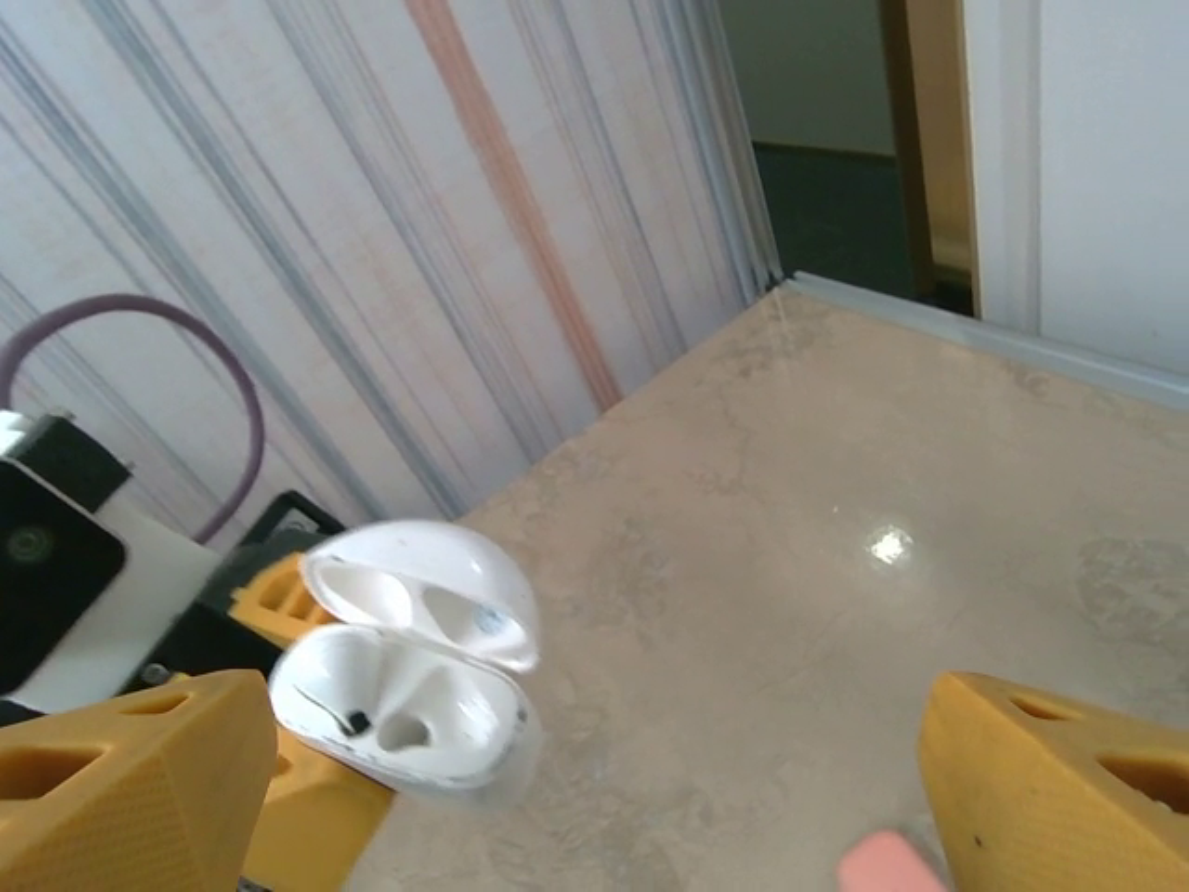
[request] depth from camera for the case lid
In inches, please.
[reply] 4.9 in.
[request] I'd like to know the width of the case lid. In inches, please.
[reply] 0.9 in.
